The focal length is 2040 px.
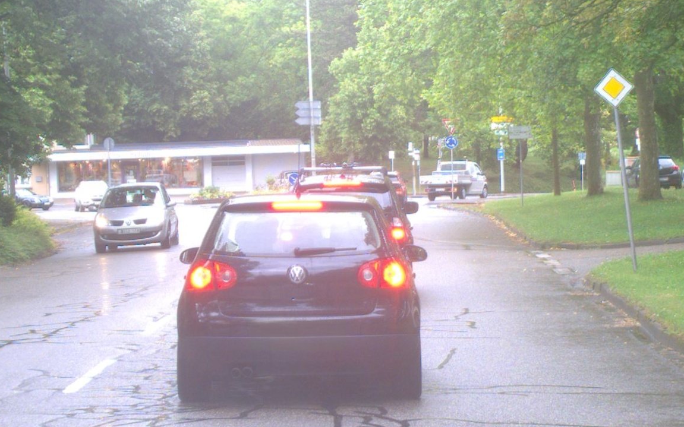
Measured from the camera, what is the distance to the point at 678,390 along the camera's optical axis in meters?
15.2

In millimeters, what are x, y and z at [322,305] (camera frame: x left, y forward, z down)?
(131, 13582, 610)

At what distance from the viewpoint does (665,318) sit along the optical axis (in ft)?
70.6

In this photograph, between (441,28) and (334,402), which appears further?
(441,28)

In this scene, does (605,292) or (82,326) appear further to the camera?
(605,292)

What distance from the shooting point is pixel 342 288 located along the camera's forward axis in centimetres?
1368

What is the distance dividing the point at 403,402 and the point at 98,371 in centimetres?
357

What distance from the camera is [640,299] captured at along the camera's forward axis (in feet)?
80.3

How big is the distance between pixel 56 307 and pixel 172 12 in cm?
2268

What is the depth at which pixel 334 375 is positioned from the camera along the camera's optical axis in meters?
13.8

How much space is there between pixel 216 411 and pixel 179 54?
3581cm

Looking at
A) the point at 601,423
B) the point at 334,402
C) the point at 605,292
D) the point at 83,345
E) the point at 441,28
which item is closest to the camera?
the point at 601,423

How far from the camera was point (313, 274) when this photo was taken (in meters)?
13.8

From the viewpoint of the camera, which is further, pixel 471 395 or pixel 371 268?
pixel 471 395

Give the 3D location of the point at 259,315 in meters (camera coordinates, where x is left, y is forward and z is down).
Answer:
(0.55, 13.61, 0.68)

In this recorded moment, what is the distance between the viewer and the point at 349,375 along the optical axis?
13.7 metres

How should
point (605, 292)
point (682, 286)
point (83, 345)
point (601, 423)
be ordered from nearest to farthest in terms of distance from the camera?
point (601, 423) → point (83, 345) → point (682, 286) → point (605, 292)

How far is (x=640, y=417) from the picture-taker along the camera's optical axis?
530 inches

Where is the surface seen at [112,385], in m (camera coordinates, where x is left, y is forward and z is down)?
(1.77, 15.79, 1.32)

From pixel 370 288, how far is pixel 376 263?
6.8 inches

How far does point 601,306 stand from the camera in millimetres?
24609

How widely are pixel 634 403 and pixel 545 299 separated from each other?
38.4 ft

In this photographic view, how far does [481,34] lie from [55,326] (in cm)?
3449
